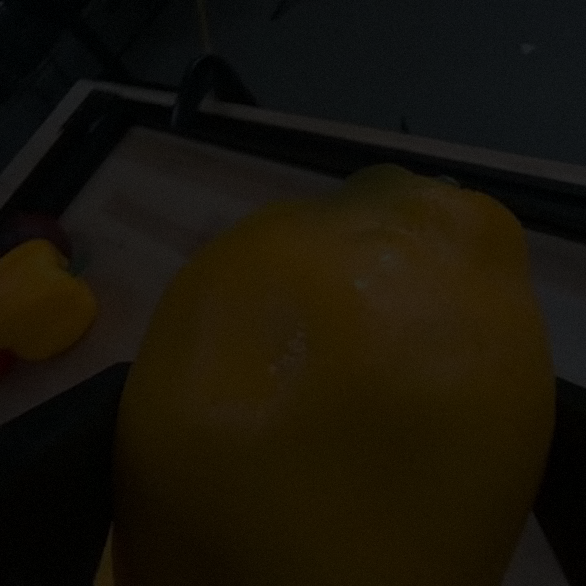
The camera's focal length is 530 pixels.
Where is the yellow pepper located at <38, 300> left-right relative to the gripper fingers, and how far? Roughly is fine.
18 cm left
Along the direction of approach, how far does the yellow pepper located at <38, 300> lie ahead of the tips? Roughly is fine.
25 cm
